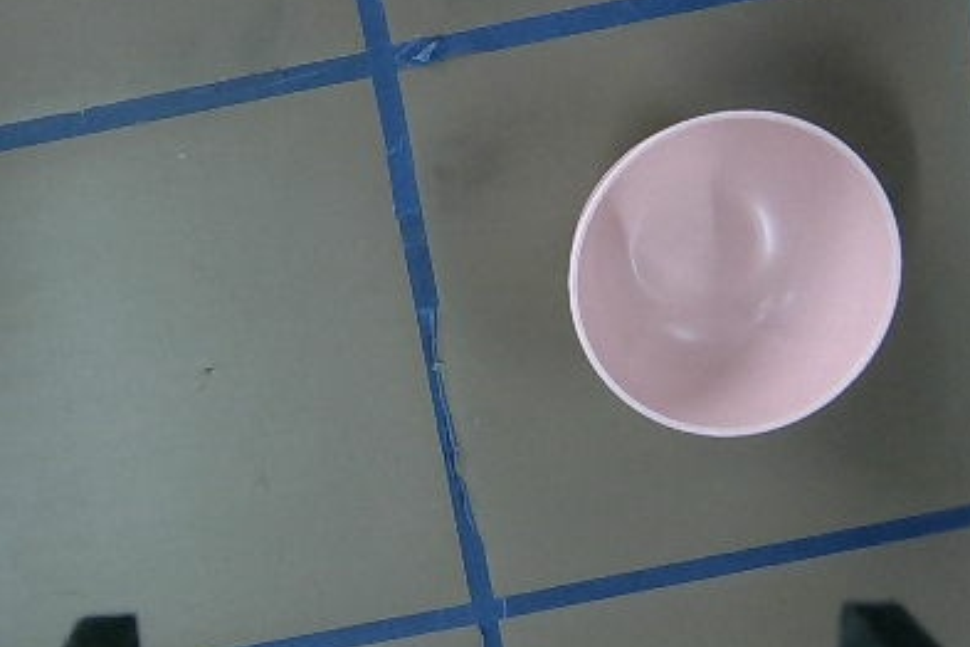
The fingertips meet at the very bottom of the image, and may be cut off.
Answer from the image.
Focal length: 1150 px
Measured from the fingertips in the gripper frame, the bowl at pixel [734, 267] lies 120 mm right, 9 mm up and 302 mm forward.
